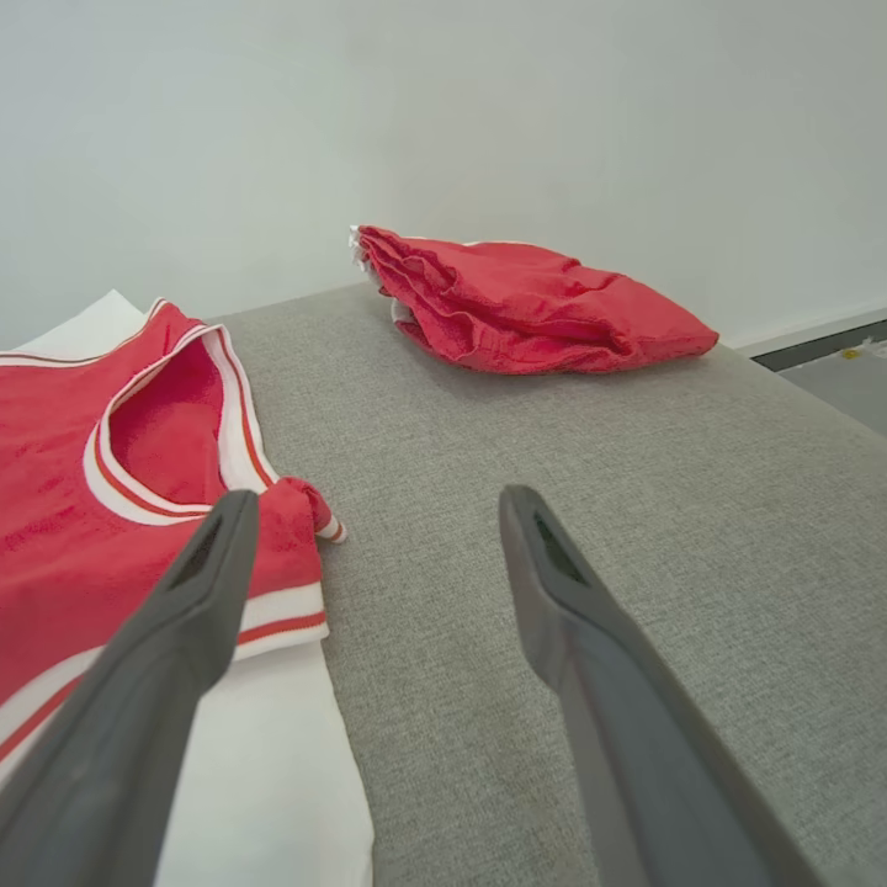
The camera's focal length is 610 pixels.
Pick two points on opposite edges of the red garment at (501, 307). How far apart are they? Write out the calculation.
Actual span ≈ 17.7 cm
Edge pixels: (385, 294), (713, 331)
Apparent span = √((713 − 385)² + (331 − 294)²) = 330 px
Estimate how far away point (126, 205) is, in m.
0.555
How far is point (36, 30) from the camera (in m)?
0.472
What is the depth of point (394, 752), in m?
0.174
